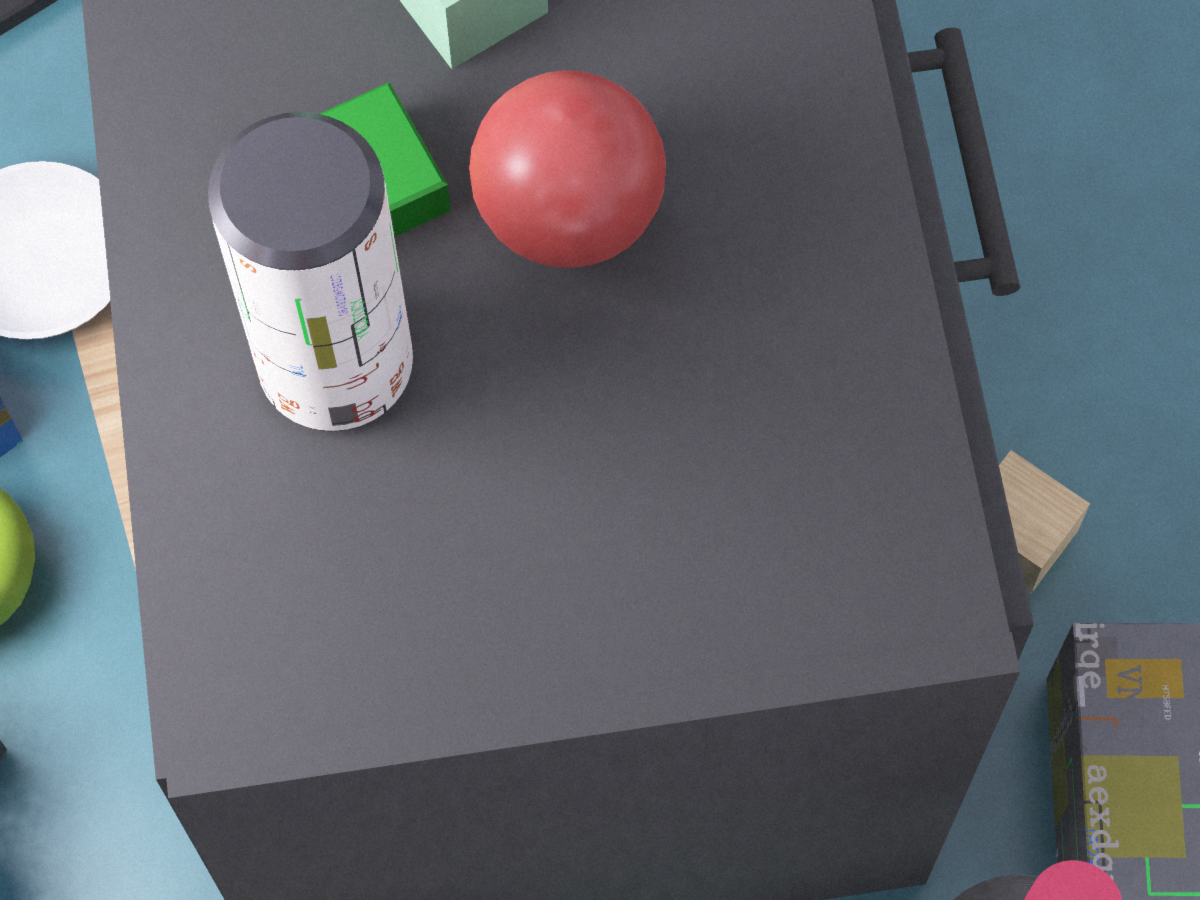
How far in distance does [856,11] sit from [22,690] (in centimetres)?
48.8

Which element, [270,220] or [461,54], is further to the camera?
[461,54]

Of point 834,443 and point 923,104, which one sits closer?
point 834,443

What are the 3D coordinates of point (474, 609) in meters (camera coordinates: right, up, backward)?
(-0.042, -0.053, -0.925)

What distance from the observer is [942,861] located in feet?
3.930

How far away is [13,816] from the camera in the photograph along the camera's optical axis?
1207 mm

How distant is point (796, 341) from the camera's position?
96.1 cm

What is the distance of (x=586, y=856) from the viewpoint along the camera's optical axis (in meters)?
1.058

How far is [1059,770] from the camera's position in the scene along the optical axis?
1.191 meters

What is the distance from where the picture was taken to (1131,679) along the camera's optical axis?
3.761 feet

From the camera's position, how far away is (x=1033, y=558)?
1.213 meters

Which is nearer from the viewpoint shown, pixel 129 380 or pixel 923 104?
pixel 129 380

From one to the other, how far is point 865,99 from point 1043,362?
0.320m

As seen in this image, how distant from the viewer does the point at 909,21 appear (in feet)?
4.442

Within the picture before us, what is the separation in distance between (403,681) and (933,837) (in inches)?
11.49

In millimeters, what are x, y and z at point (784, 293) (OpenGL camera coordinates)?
(64, 54, -968)

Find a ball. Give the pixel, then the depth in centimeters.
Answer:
[567,169], 91.6 centimeters

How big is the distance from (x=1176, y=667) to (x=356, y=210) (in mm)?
471
